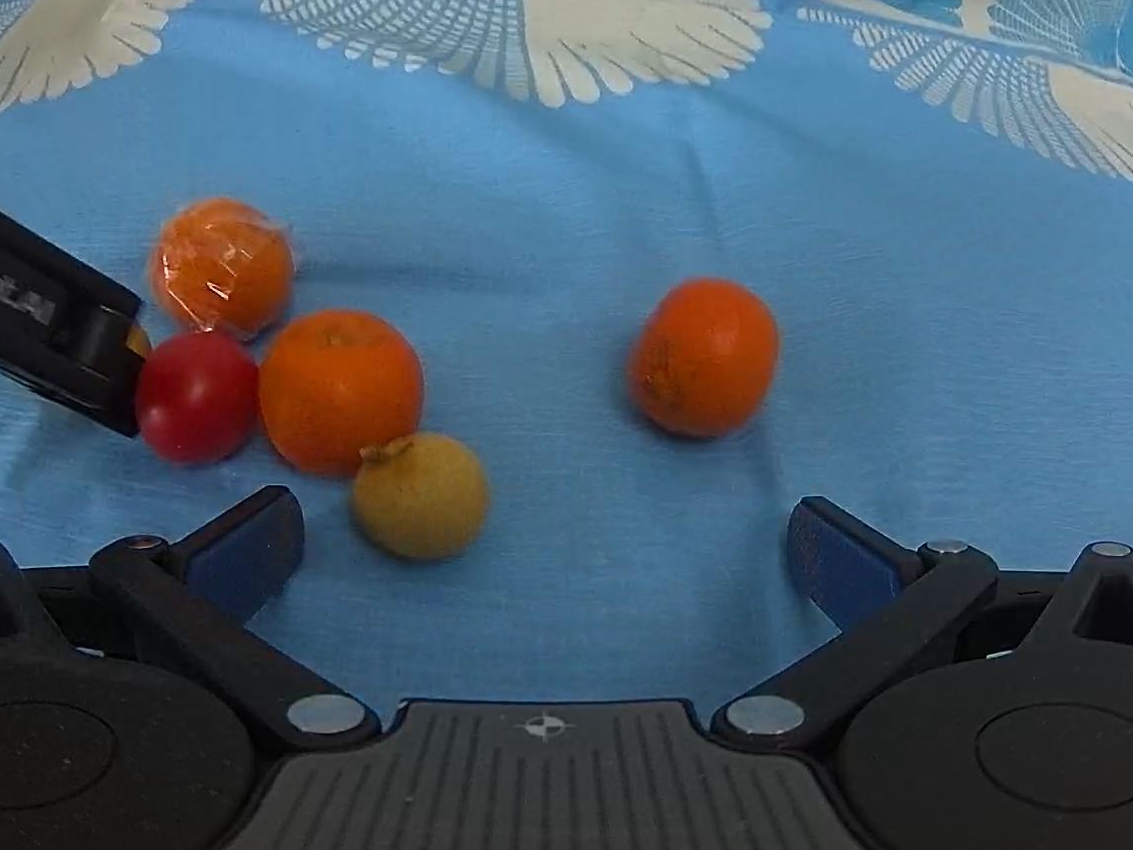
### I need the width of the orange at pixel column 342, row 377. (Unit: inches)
1.4 in

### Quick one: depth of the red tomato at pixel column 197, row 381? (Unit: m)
0.144 m

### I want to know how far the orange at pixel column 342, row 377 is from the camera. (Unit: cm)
14.7 cm

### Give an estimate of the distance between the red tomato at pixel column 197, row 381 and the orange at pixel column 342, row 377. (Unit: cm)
3.2 cm

